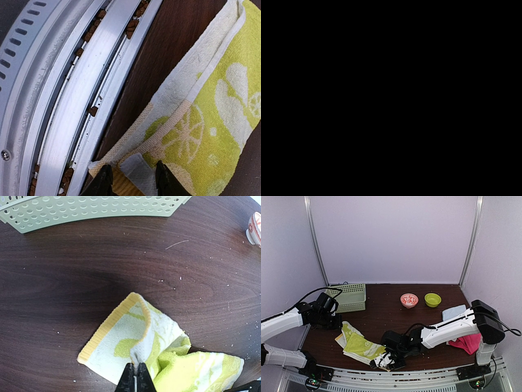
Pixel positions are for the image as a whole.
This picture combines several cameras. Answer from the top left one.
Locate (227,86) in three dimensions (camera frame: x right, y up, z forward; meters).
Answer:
(0.091, 0.010, 0.111)

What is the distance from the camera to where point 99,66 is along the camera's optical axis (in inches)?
4.13

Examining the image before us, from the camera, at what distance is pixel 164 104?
0.340ft

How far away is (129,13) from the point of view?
4.39 inches

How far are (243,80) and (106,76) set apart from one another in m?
0.134

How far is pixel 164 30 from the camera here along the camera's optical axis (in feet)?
0.380

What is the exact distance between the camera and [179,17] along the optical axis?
0.119 meters

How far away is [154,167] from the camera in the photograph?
9.6cm

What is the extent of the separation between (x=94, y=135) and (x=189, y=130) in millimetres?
76

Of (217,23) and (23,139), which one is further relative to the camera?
(217,23)

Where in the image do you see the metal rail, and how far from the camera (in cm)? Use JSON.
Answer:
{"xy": [81, 81], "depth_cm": 10.2}

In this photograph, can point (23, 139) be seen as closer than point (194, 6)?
Yes

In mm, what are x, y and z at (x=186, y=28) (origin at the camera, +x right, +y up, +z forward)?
(55, 69, 120)

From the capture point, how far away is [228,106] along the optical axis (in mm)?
110

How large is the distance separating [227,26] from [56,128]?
0.658 ft

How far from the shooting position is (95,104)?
0.103 meters

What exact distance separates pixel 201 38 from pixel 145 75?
6.9 cm
